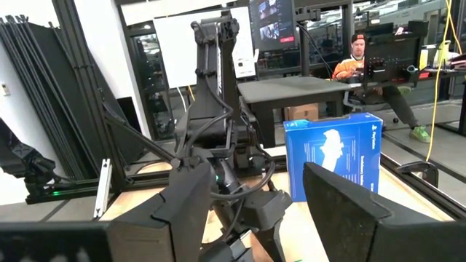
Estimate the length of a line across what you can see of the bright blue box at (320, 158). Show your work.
Real size ≈ 18.5 cm
Edges: (287, 162), (380, 151)
Size in the image = sqrt((380 - 287)^2 + (162 - 151)^2) = 94 px
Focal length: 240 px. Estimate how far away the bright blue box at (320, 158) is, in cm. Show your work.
Depth = focal length * real size / size in the image = 240 * 18.5 / 94 = 47.2 cm
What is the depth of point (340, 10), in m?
3.23
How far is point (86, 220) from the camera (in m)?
0.56
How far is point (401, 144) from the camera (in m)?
2.46
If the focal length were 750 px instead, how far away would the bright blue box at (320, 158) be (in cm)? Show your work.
Depth = focal length * real size / size in the image = 750 * 18.5 / 94 = 147.6 cm
